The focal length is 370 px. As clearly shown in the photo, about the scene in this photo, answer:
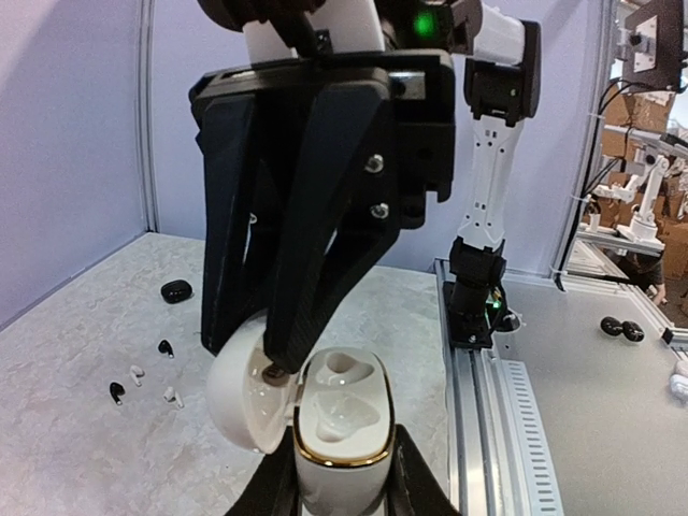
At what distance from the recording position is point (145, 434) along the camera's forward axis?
33.3cm

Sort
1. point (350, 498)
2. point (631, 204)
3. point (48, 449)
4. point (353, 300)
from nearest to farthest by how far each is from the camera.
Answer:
1. point (350, 498)
2. point (48, 449)
3. point (353, 300)
4. point (631, 204)

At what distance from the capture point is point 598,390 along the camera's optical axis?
42.5 centimetres

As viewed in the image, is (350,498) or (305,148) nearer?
(350,498)

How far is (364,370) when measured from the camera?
0.294 ft

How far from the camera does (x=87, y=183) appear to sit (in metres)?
0.655

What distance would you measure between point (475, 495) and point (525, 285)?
0.532 m

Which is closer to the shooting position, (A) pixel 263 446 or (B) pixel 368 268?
(A) pixel 263 446

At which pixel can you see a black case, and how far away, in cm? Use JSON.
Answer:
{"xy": [177, 290], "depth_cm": 58.4}

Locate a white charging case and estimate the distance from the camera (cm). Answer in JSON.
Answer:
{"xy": [342, 430], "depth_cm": 7.0}

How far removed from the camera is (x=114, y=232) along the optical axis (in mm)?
771

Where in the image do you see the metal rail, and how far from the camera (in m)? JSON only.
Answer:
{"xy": [483, 430], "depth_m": 0.377}

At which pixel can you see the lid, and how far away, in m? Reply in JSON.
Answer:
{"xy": [239, 392], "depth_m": 0.073}

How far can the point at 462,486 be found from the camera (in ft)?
1.015

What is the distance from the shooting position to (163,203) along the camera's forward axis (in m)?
0.886

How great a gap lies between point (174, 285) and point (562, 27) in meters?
0.902

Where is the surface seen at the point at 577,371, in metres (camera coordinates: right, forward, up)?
(0.369, 0.468, -0.184)

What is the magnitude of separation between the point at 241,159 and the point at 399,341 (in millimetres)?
477

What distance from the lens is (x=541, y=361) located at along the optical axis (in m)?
0.493

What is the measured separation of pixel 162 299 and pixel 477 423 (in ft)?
1.730

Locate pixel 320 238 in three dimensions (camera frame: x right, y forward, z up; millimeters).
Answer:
(-5, 92, 4)
